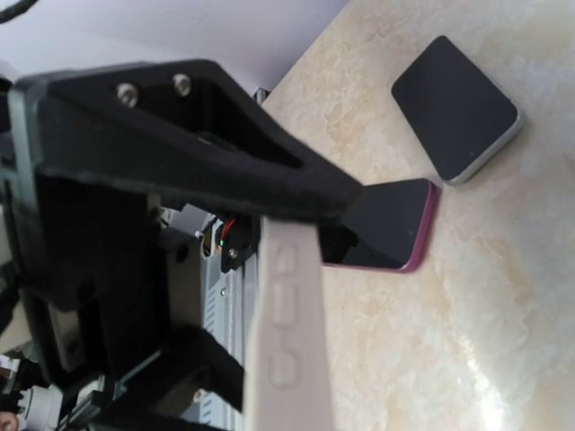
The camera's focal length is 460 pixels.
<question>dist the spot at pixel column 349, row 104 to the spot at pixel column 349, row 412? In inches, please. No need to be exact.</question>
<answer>12 in</answer>
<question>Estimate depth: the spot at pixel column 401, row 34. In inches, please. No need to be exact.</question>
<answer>17 in</answer>
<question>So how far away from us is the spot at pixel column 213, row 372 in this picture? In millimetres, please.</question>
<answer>183 mm</answer>
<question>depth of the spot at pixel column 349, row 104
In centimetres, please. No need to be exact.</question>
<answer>47 cm</answer>
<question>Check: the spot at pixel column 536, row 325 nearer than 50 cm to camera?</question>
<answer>yes</answer>
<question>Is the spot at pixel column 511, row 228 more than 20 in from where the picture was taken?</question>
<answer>no</answer>
